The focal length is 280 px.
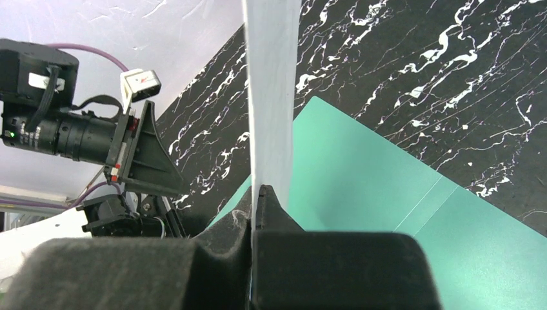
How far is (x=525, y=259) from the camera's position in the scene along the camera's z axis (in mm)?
282

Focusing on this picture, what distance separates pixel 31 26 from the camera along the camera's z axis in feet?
1.611

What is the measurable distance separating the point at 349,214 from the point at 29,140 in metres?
0.399

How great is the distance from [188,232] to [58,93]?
0.315m

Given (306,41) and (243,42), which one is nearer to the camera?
(306,41)

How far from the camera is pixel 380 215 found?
1.194 feet

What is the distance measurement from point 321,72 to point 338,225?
263 millimetres

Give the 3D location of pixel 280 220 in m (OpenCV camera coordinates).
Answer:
(0.002, 0.021, 0.093)

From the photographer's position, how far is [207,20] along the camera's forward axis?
0.643m

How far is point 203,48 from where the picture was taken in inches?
26.61

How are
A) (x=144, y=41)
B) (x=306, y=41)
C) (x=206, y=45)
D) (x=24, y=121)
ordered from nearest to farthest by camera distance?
(x=24, y=121) < (x=306, y=41) < (x=144, y=41) < (x=206, y=45)

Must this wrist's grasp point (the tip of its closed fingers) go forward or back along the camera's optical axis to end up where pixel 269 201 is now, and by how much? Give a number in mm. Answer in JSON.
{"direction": "back", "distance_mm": 35}

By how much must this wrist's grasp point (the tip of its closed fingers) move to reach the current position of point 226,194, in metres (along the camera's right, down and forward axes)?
(-0.078, 0.048, 0.357)

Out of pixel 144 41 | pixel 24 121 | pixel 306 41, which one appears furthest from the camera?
pixel 144 41

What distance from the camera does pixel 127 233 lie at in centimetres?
46.2

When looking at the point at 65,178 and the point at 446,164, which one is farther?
the point at 65,178

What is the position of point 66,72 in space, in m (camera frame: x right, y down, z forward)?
(-0.225, -0.093, 0.299)

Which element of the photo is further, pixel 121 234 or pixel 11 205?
pixel 11 205

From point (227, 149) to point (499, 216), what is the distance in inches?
16.58

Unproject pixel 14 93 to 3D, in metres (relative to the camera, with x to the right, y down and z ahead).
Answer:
(-0.271, -0.067, 0.289)

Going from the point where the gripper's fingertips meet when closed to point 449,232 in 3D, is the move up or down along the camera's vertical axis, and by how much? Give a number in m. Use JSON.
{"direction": "down", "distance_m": 0.069}

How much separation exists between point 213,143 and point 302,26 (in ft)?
0.953

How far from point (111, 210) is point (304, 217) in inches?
12.46

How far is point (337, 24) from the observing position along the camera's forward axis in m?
0.505

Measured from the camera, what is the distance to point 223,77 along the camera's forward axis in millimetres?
619

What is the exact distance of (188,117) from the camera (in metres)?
0.635

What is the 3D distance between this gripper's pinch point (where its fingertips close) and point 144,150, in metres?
0.234
